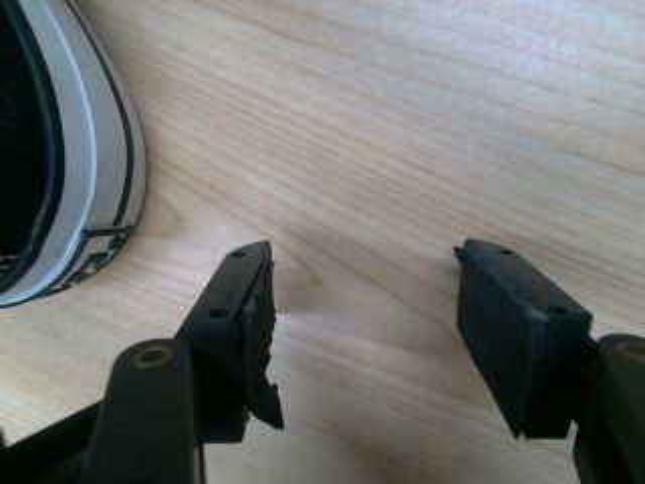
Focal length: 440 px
Prompt: Tell me which of pixel x=47, y=414 and pixel x=101, y=450 is more distant from the lens. Tell me briefly.
Response: Between pixel x=47, y=414 and pixel x=101, y=450, the more distant from the lens is pixel x=47, y=414.

Prompt: Tell me which of pixel x=432, y=113 and pixel x=551, y=309 is more distant from the lens. Tell me briefly.
Response: Between pixel x=432, y=113 and pixel x=551, y=309, the more distant from the lens is pixel x=432, y=113.

Prompt: Tell me which of pixel x=11, y=220 and pixel x=398, y=277 is more distant from the lens. Tell me briefly.
Response: Between pixel x=11, y=220 and pixel x=398, y=277, the more distant from the lens is pixel x=398, y=277.

Prompt: Pixel x=627, y=55 is how far from the camera? Tell me briefly.
Response: Measured from the camera, pixel x=627, y=55 is 9.9cm away.

Prompt: Distance of pixel x=47, y=414 relative to pixel x=627, y=55? Tell me briefly.
Response: The Euclidean distance from pixel x=627, y=55 to pixel x=47, y=414 measures 18.1cm.

Prompt: Based on this photo, what's the distance between pixel x=11, y=220 and pixel x=398, y=277? Tell me briefly.
Response: The Euclidean distance from pixel x=11, y=220 to pixel x=398, y=277 measures 8.4cm.

Prompt: Measure how far pixel x=432, y=113 and pixel x=101, y=450 are from each other. Tell me briefly.
Response: A straight line from pixel x=432, y=113 to pixel x=101, y=450 would be 9.5cm long.

